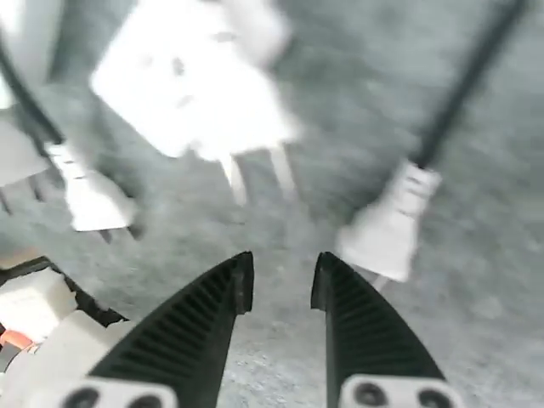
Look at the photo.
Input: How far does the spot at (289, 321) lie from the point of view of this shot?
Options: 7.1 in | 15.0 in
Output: 7.1 in
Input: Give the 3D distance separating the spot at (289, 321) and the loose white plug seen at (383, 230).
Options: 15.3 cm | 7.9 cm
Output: 7.9 cm
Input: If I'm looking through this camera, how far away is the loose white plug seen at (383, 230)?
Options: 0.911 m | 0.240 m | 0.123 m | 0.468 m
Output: 0.123 m
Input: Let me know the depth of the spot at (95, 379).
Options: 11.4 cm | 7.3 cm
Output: 7.3 cm
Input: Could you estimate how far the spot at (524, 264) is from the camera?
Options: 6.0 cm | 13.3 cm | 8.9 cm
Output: 13.3 cm
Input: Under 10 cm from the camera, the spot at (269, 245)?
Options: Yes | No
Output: No
